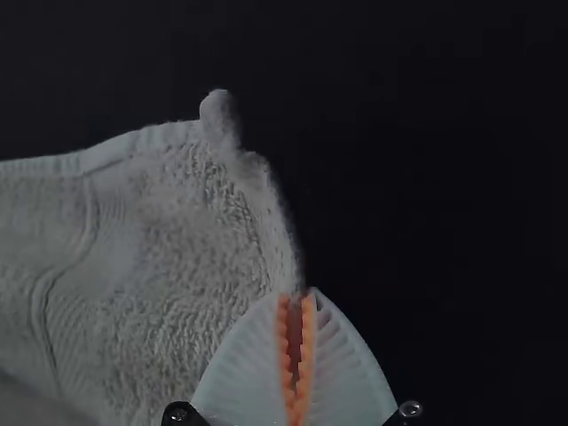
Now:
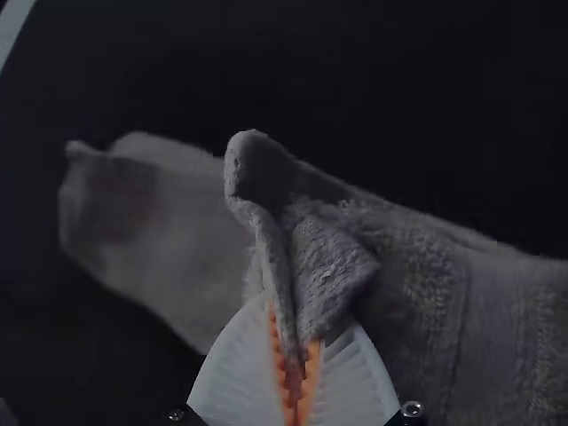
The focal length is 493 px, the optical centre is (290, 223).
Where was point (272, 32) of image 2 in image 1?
out of view
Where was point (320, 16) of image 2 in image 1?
out of view
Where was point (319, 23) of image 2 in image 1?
out of view
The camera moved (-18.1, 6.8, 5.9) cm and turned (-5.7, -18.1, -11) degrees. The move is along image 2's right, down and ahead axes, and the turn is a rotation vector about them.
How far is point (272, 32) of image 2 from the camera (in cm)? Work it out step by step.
Match in image 1: out of view, so can't triangulate
Depth by eye ≈ 28.2 cm
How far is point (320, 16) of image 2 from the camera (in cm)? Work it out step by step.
Match in image 1: out of view, so can't triangulate
Depth by eye ≈ 26.9 cm
